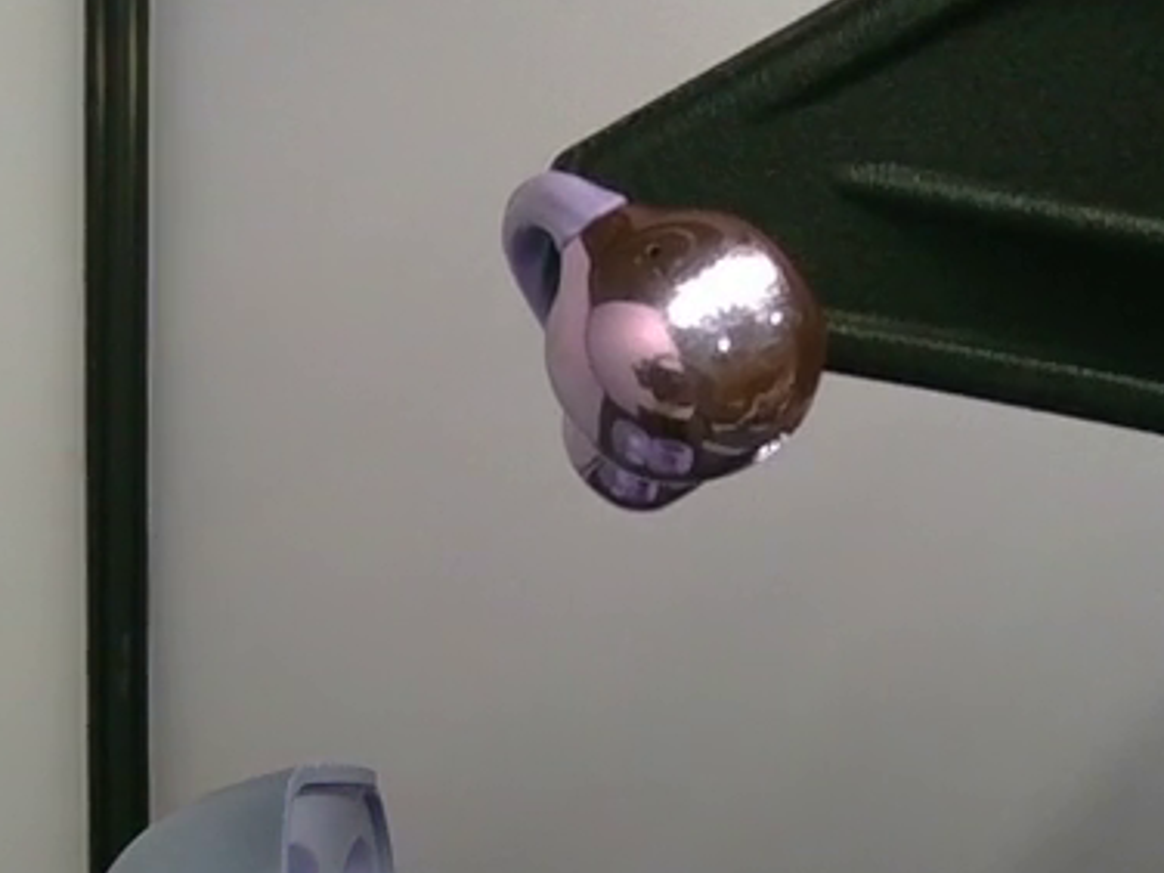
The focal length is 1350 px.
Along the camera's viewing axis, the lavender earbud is 8.8 centimetres out.
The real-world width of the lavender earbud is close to 1.8 centimetres.
